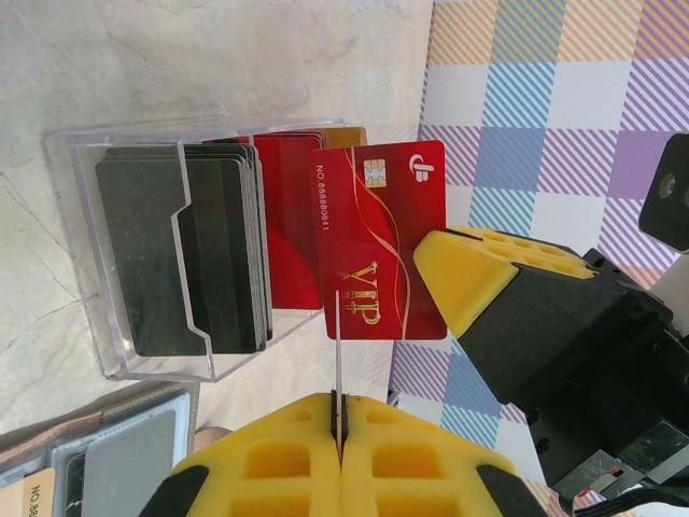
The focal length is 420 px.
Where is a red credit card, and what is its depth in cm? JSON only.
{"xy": [377, 194], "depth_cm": 17.0}
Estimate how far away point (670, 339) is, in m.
0.14
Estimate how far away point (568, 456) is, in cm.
14.4
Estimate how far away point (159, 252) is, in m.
0.16
